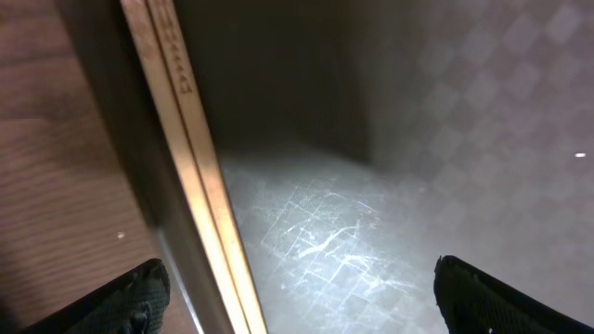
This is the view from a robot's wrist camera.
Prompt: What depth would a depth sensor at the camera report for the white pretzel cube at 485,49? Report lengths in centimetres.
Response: Not in this picture.

Prompt: Quick one: depth of the chopsticks at 189,147? Report lengths in centimetres.
Response: 11.9

Prompt: Depth reading at the surface at 533,123? Report lengths in centimetres.
Response: 12.9

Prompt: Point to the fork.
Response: No fork in view.

